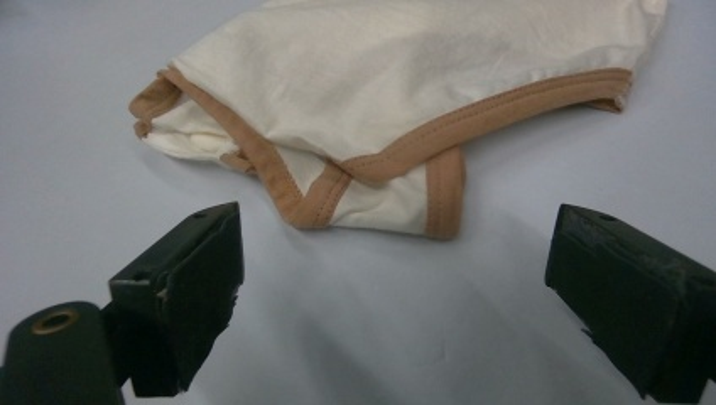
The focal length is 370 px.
(1) What distance is the point at column 519, row 129 from the camera at?
Solution: About 0.153 meters from the camera.
(2) How far is the point at column 666, row 375 from me, looking through this camera?
Solution: Estimated at 0.062 meters.
(3) Which of these two is further from the camera: the point at column 568, row 279, the point at column 679, row 149?
Solution: The point at column 679, row 149 is the farther one.
(4) What's the range from the camera to the point at column 347, row 167?
Solution: Looks like 0.135 meters.
